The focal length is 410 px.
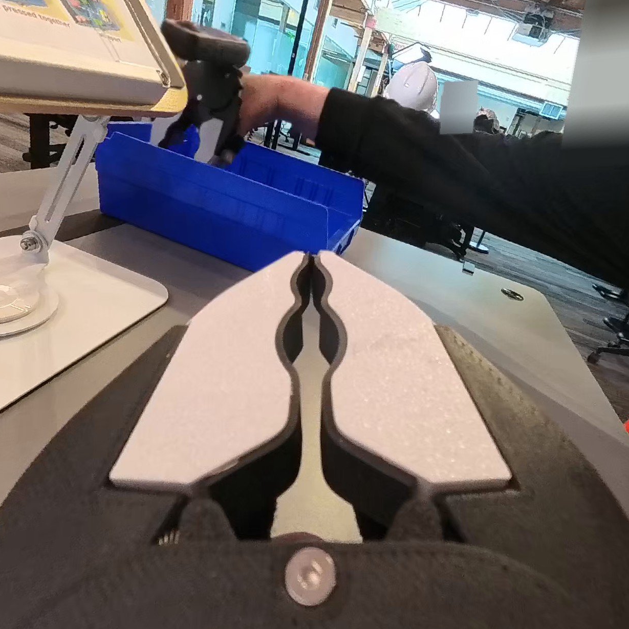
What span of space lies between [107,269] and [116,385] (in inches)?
13.38

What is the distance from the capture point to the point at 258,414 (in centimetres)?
7.5

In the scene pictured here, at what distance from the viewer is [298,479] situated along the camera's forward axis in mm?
248

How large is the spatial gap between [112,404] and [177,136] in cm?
52.9

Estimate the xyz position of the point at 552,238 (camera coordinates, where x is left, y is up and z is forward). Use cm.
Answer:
(-26.3, 8.6, 45.2)

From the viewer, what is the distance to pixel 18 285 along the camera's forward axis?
12.17 inches

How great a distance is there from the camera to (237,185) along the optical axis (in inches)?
16.24

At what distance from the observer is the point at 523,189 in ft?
1.461

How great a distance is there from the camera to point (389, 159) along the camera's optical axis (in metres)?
0.499

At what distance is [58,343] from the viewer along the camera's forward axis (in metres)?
0.282

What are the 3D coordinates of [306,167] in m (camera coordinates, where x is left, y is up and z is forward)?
(0.012, 0.216, 0.587)

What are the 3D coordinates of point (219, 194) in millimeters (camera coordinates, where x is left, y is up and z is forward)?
(100, 127, 424)

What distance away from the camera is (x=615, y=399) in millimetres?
2162

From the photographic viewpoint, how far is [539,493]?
2.50 inches

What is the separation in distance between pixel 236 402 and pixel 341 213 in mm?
546
